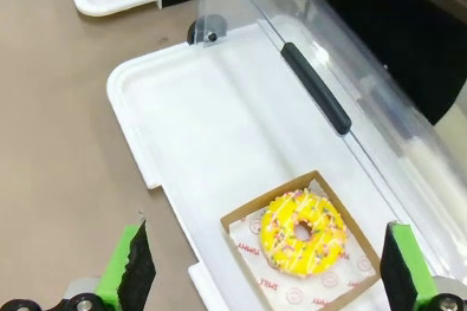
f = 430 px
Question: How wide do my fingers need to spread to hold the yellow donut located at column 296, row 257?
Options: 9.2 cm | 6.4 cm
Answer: 9.2 cm

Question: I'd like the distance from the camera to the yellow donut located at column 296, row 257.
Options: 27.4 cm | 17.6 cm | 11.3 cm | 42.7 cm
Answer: 42.7 cm

